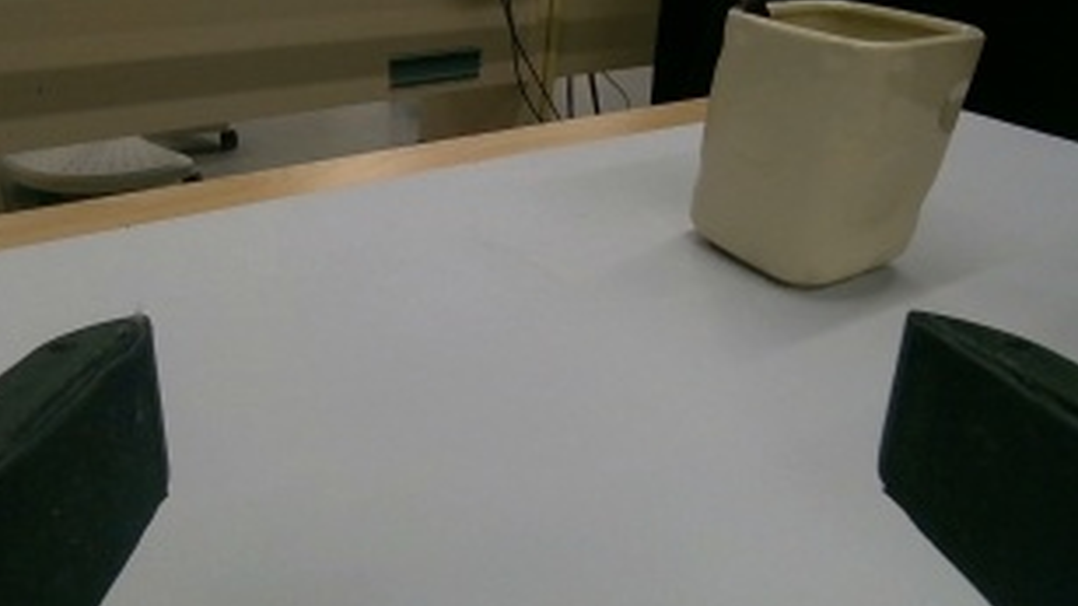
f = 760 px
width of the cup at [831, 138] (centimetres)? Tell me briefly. The physical width of the cup at [831, 138] comes out to 9.9 cm.
